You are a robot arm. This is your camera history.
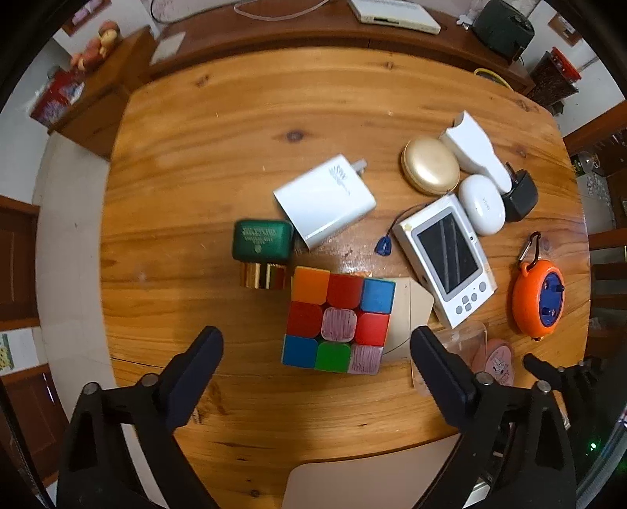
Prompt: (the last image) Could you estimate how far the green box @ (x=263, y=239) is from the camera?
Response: 0.139 metres.

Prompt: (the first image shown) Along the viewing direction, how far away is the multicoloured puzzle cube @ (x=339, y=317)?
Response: 0.121 metres.

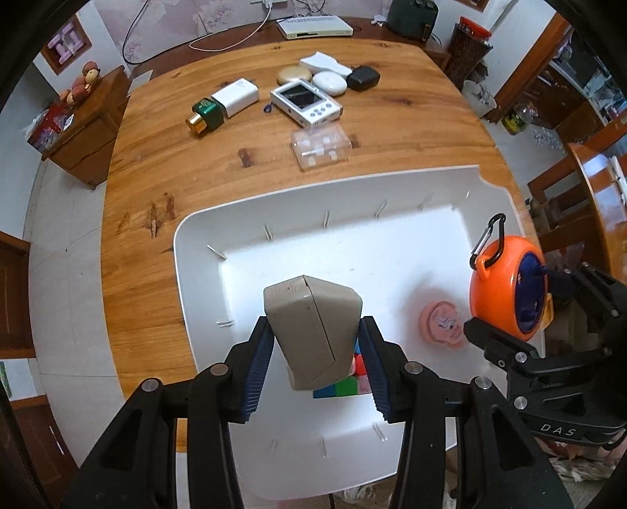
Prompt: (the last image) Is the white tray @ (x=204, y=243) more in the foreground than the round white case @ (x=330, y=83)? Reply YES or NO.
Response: YES.

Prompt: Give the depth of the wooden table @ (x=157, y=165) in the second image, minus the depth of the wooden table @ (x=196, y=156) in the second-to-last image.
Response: 0.081 metres.

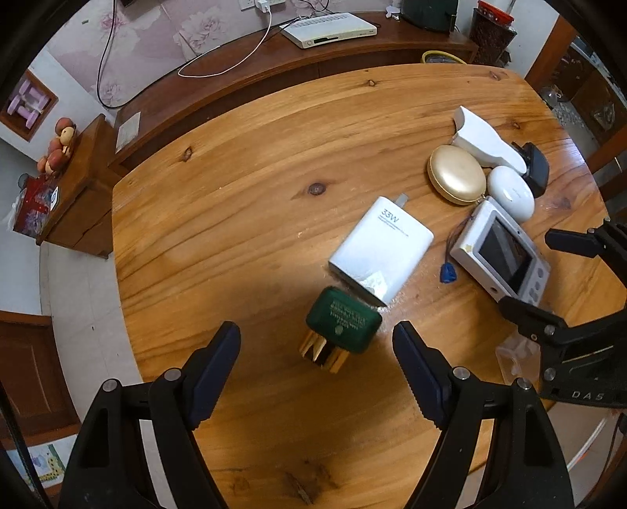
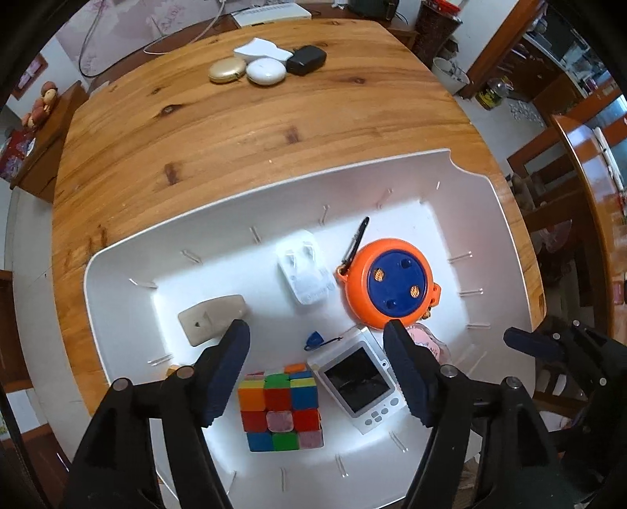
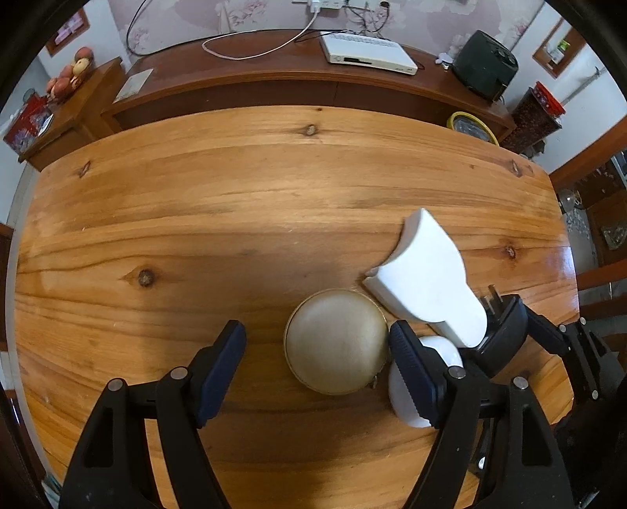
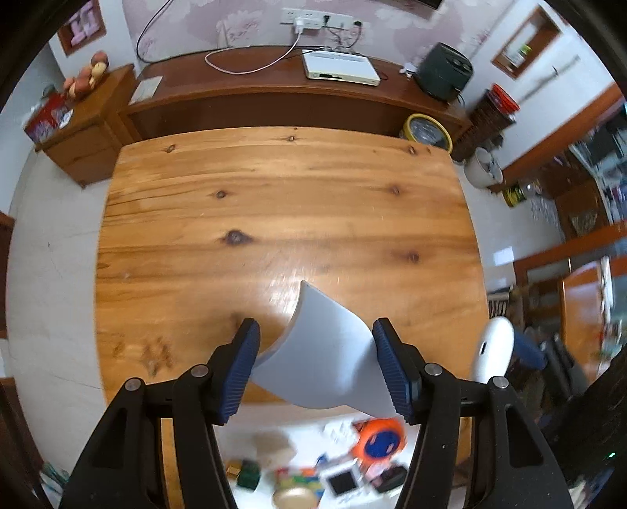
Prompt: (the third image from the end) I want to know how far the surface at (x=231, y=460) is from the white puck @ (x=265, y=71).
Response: 0.436 metres.

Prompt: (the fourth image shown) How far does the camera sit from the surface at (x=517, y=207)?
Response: 0.254 metres.

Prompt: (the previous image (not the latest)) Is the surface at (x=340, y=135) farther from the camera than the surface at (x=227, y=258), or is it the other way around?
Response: The surface at (x=340, y=135).

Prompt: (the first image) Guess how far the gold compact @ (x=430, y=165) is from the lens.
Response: 0.166 metres.

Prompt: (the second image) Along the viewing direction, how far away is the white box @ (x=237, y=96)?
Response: 0.258 metres.

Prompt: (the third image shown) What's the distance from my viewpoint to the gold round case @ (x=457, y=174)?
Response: 0.155 metres.

